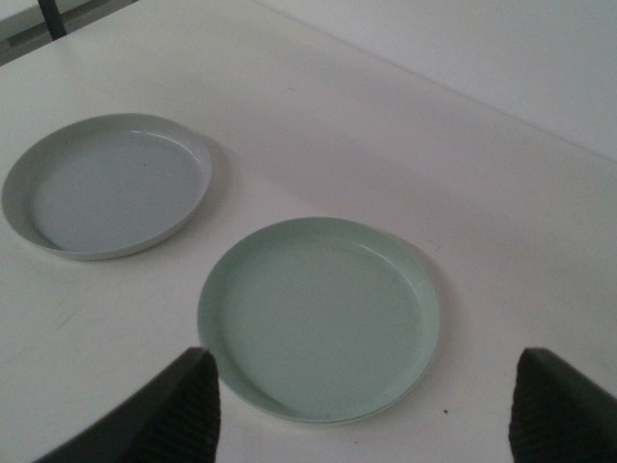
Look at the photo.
**Question:** Could you estimate how far point column 190, row 346 is from the camera?
(A) 737 millimeters
(B) 445 millimeters
**Answer:** B

**Question:** How far from the camera would you say point column 444, row 353 is?
(A) 434 millimeters
(B) 281 millimeters
**Answer:** A

**Question:** How much distance separates the camera from point column 599, row 118?
(A) 264 millimeters
(B) 564 millimeters
**Answer:** B

**Question:** Depth comparison between point column 474, row 441 and point column 277, row 206: which is farther?
(A) point column 277, row 206
(B) point column 474, row 441
**Answer:** A

**Question:** Not the pixel distance, the real one: how far is point column 266, row 143 from point column 67, row 359?
(A) 158 millimeters
(B) 91 millimeters
(C) 276 millimeters
(D) 482 millimeters
**Answer:** C

**Question:** Point column 67, row 359 or point column 266, row 143: which one is nearer the camera?
(A) point column 266, row 143
(B) point column 67, row 359
**Answer:** B

**Question:** Measure how far point column 190, row 346 and point column 599, row 118 are from each other.
(A) 279 millimeters
(B) 177 millimeters
(C) 441 millimeters
(D) 112 millimeters
**Answer:** C

